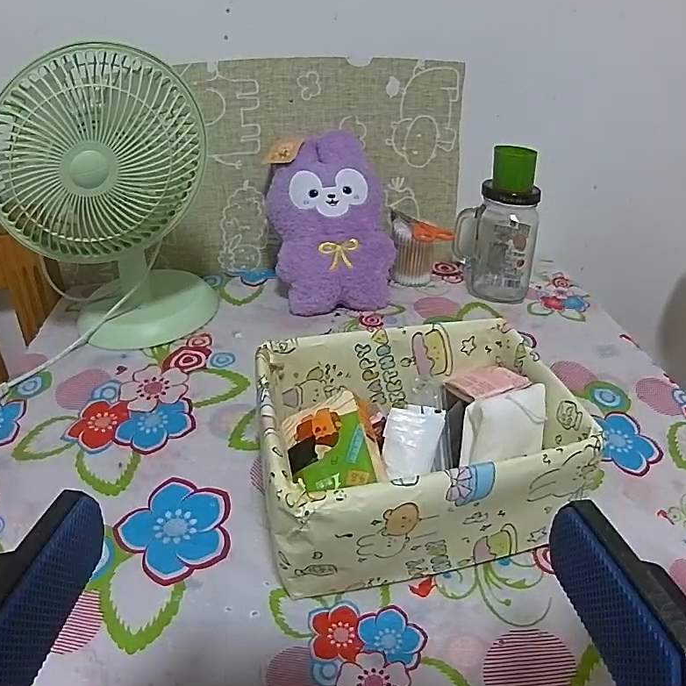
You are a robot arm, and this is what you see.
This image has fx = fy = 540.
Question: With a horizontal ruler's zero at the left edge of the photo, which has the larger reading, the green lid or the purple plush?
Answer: The green lid.

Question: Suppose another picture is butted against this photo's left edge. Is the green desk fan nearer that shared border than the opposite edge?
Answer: Yes.

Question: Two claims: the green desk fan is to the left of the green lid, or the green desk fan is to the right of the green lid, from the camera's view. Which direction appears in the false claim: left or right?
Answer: Right.

